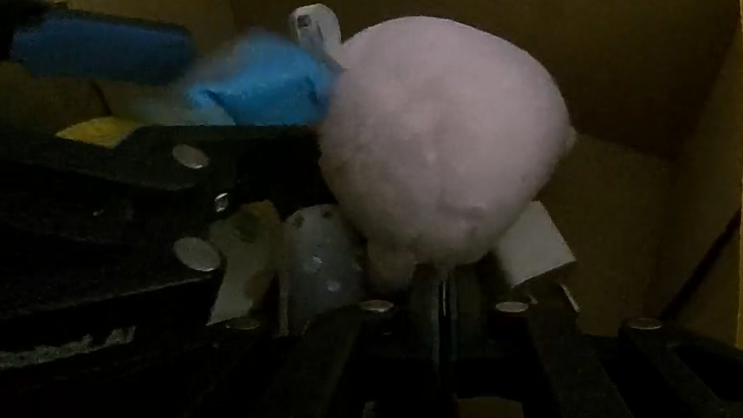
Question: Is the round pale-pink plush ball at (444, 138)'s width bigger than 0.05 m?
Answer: Yes

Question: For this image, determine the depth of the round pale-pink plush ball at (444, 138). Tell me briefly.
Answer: Maybe 0.165 m.

